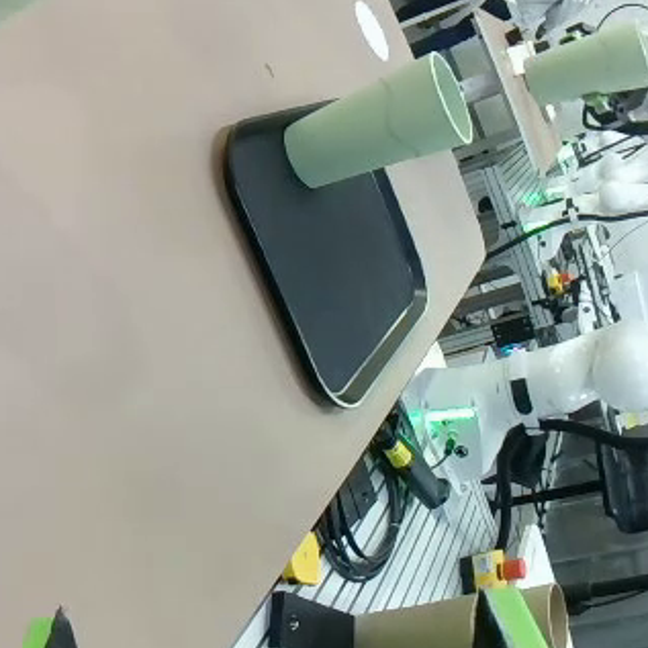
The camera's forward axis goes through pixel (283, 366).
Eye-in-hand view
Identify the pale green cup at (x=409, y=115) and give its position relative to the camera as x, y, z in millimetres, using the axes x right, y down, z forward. 103, -203, 583
